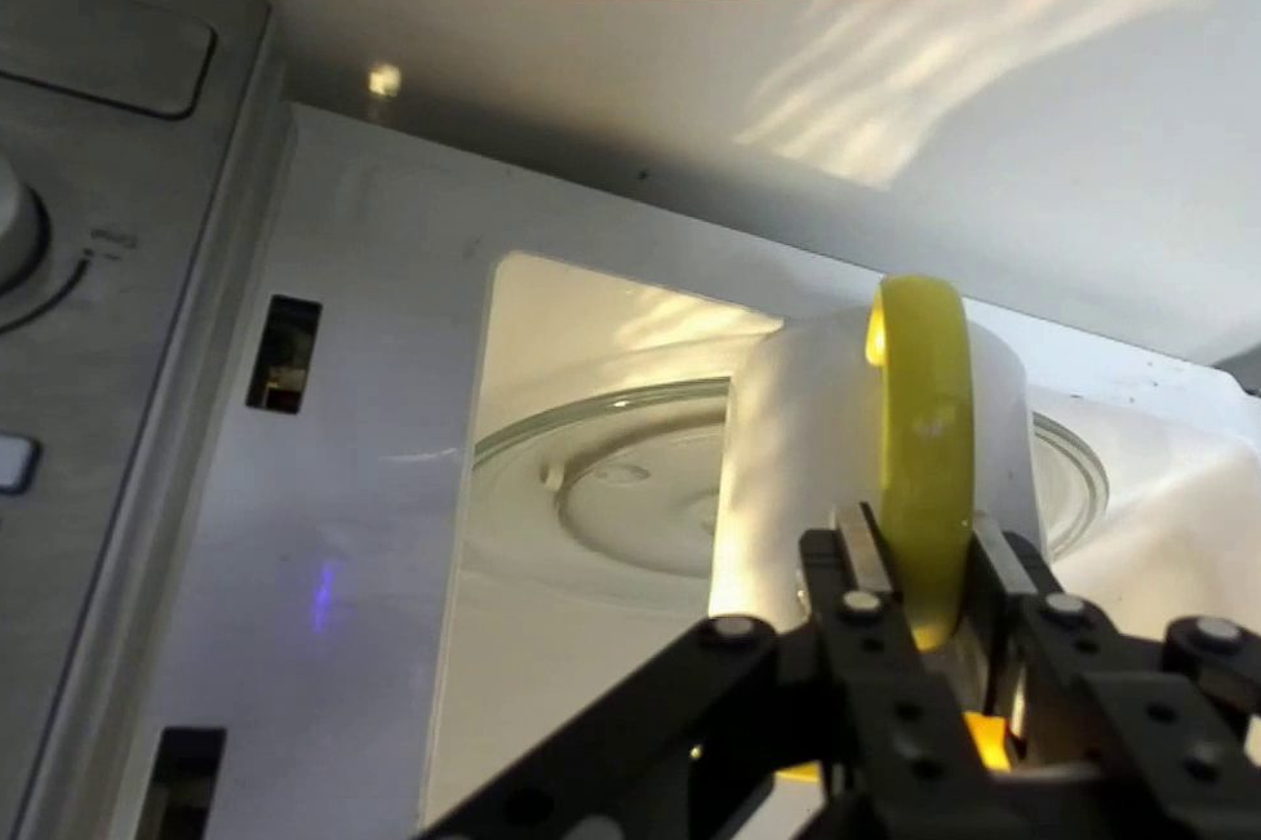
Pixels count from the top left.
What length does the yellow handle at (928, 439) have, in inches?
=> Somewhere around 2.9 inches.
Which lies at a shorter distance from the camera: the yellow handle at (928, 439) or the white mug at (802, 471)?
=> Should be the yellow handle.
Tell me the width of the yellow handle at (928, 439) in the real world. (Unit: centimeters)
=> Looks like 1.7 centimeters.
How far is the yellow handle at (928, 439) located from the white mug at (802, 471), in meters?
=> Approximately 0.032 meters.
